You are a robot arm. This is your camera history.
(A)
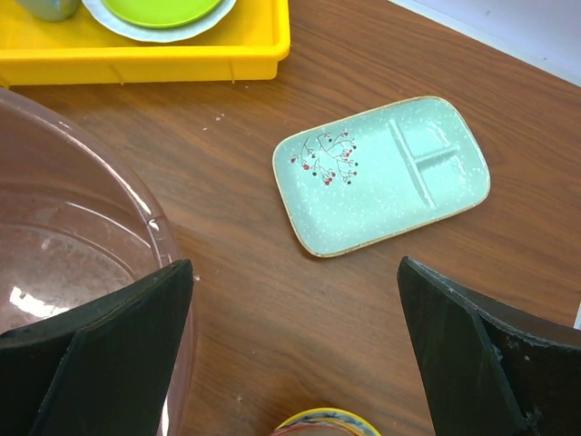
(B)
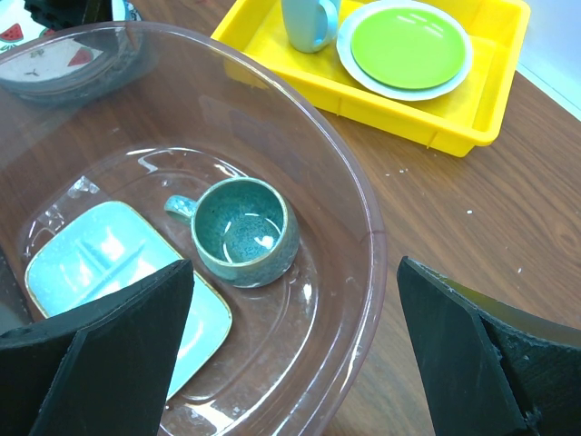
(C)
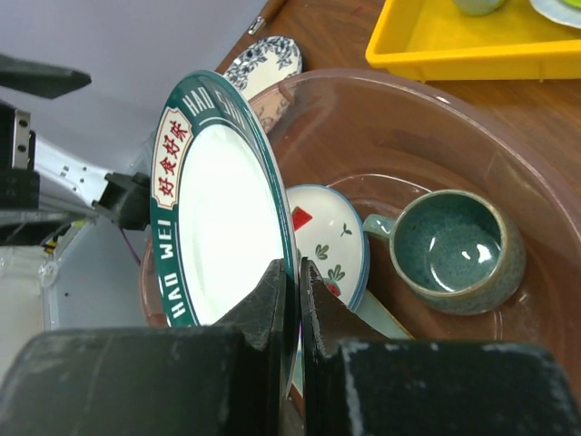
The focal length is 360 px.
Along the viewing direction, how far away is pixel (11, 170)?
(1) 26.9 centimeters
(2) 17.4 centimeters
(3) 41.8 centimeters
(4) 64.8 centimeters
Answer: (1)
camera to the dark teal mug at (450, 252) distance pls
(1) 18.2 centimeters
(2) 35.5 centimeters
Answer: (2)
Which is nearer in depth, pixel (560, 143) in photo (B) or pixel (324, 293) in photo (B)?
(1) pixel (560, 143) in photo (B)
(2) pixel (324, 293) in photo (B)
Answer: (2)
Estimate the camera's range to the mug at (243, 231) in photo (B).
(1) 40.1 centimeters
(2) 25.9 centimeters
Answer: (1)
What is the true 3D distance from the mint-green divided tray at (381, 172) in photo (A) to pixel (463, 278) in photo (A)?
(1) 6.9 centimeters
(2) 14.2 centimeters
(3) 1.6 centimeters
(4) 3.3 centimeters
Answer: (2)
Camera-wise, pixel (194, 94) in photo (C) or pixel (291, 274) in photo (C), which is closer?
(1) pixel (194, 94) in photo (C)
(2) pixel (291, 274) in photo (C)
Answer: (2)
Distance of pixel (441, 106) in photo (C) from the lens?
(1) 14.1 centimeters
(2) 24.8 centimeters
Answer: (2)
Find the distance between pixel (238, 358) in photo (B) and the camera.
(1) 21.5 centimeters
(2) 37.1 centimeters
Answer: (2)
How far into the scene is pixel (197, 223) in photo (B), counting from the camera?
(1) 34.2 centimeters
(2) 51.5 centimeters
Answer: (1)
